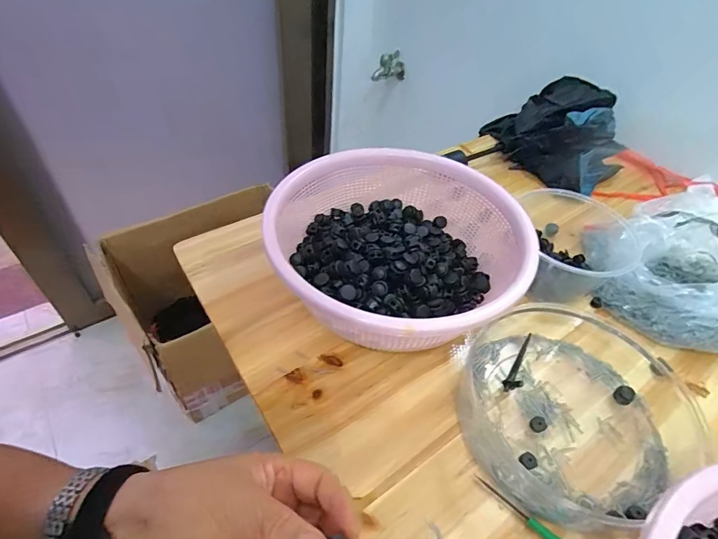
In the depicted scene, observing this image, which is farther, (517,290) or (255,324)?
(255,324)

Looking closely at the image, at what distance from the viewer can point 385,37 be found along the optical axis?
49.60 inches

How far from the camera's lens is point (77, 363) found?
47.87 inches

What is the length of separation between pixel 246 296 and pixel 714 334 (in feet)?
1.723

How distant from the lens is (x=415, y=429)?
38.2cm

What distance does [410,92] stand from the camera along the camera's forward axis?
1.401m

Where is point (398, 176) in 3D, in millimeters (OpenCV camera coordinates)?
(61, -143, 631)

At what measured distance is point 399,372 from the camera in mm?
422

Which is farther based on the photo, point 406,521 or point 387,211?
point 387,211

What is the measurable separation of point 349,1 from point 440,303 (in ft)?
4.295

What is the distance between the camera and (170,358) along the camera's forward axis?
89.5cm

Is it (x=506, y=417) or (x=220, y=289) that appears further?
(x=220, y=289)

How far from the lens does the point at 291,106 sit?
1753 mm

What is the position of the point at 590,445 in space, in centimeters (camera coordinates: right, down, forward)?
(21.5, 16.4, 38.0)

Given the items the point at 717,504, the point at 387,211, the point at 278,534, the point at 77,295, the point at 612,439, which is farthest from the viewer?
the point at 77,295

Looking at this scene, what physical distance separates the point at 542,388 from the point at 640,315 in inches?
6.54

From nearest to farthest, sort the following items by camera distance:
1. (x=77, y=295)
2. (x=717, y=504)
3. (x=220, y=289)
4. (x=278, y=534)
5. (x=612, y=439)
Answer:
1. (x=278, y=534)
2. (x=717, y=504)
3. (x=612, y=439)
4. (x=220, y=289)
5. (x=77, y=295)

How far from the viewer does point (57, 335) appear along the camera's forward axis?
1248mm

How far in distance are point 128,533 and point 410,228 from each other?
1.296 feet

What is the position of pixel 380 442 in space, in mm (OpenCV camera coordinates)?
(19, 156, 371)

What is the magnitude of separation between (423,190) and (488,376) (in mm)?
328

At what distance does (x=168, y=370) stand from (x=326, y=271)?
2.196 feet

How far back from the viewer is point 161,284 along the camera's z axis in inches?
48.26
